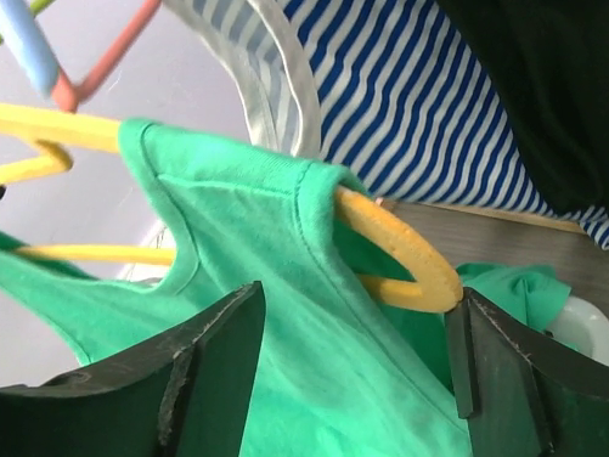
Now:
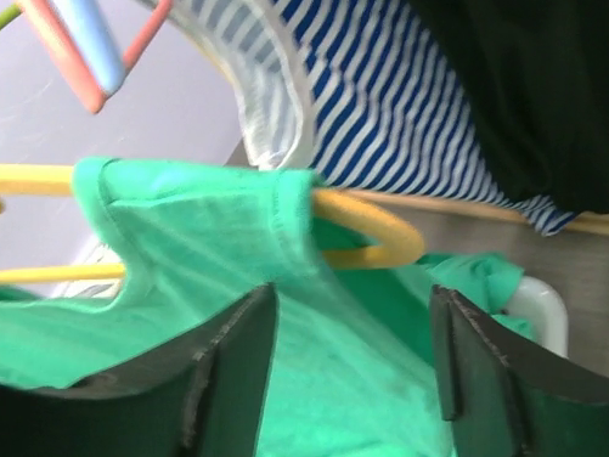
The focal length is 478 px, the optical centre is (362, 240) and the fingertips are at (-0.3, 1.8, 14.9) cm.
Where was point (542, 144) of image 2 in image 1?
[593, 150]
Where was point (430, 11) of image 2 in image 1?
out of view
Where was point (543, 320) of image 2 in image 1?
[591, 346]
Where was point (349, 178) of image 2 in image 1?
[364, 184]
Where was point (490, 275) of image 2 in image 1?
[533, 291]
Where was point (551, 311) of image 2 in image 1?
[600, 337]
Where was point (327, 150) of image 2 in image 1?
[337, 154]
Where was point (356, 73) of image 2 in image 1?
[373, 71]
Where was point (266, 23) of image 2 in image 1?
[265, 18]
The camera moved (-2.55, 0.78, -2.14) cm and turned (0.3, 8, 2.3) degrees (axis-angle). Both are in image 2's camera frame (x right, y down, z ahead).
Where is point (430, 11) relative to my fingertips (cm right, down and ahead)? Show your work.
Match in image 1: out of view, so can't triangulate
Depth by eye ≈ 21.4 cm
Right of the camera = (x − centre x) × depth / focal length = (430 − 362) × 21.4 / 478 = 3.0 cm
Down from the camera = (y − centre y) × depth / focal length = (11 − 240) × 21.4 / 478 = -10.3 cm
Offset = (right, down, depth) − fingertips = (3.0, -10.3, 21.4) − (-0.3, 1.8, 14.9) = (3.3, -12.1, 6.5) cm
Would the fingertips close on that exact spot? no
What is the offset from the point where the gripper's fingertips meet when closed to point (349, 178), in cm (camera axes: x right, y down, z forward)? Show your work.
Match in image 1: (364, 184)
Lens distortion: small
Corrected for the turn = (364, 184) rotated by (-0.3, -8, -2.3) degrees = (295, 187)
Disparity in x = 295 − 349 = -54 px
Pixels from centre = 295 − 362 = -67 px
Depth = (focal length × move right − pixels from centre × move ahead) / disparity = (478 × (-2.55) − (-67) × (-2.14)) / (-54) = (-1218.9 − 143.38) / (-54) = -1362.28 / (-54) = 25.2 cm
Right of the camera = (x − centre x) × depth / focal length = (349 − 362) × 25.2 / 478 = -0.7 cm
Down from the camera = (y − centre y) × depth / focal length = (178 − 240) × 25.2 / 478 = -3.3 cm
Offset = (right, down, depth) − fingertips = (-0.7, -3.3, 25.2) − (-0.3, 1.8, 14.9) = (-0.4, -5.1, 10.3) cm
Would the fingertips close on that exact spot? no
